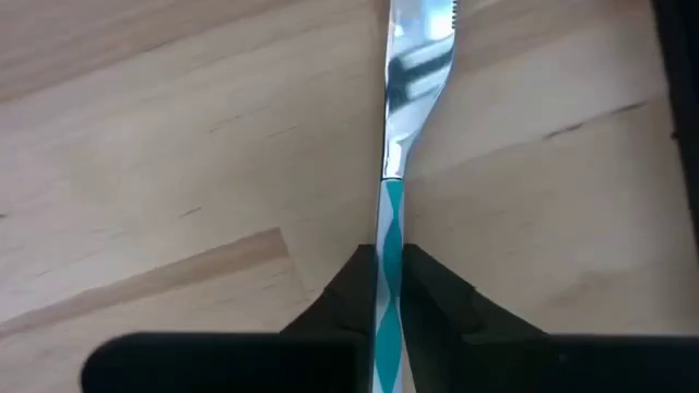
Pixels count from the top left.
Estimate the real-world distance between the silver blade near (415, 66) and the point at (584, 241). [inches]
approx. 3.1 inches
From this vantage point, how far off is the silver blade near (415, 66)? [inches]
approx. 3.9 inches
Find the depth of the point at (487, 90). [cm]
approx. 10.5 centimetres
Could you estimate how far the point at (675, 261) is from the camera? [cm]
approx. 11.8 centimetres
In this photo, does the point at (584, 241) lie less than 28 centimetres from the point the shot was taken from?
yes
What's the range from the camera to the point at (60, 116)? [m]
approx. 0.101 metres
